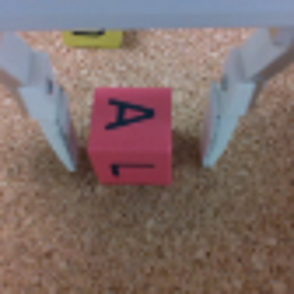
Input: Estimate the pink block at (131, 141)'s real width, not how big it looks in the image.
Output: Close to 1.3 inches.
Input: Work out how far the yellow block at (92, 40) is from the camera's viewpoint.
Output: 8.8 inches from the camera.
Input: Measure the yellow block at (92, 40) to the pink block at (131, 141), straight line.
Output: Roughly 3.7 inches in a straight line.
